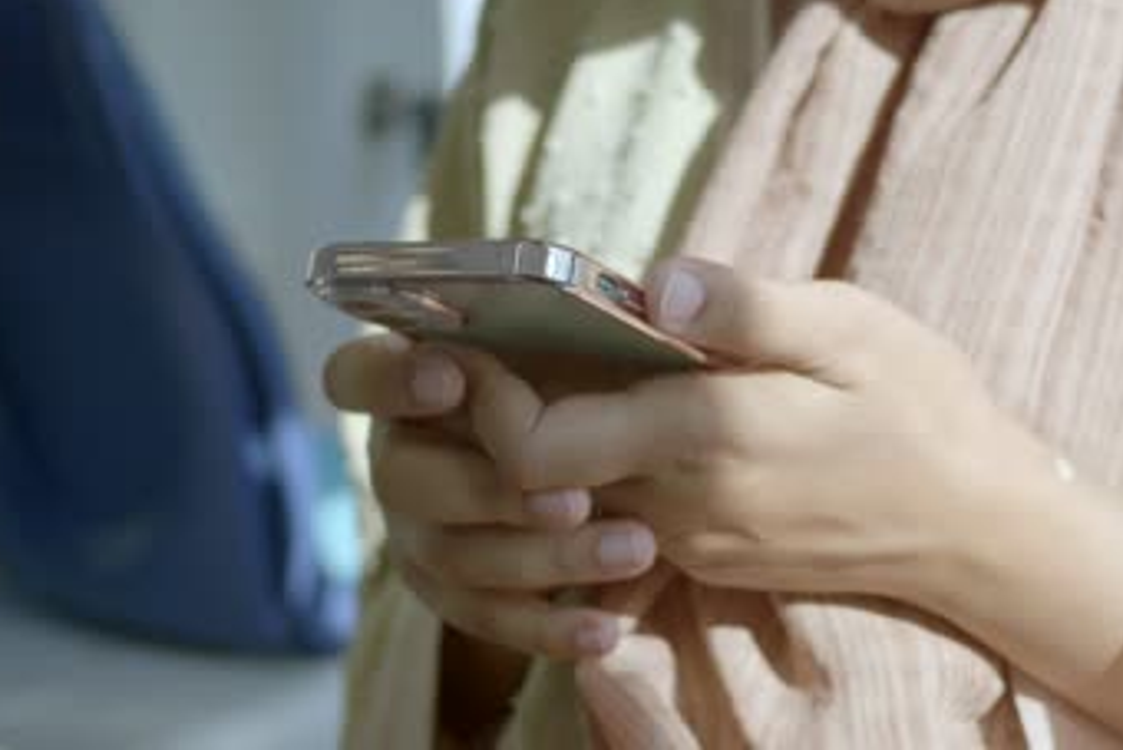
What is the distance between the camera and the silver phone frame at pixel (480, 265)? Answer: 26.3 inches.
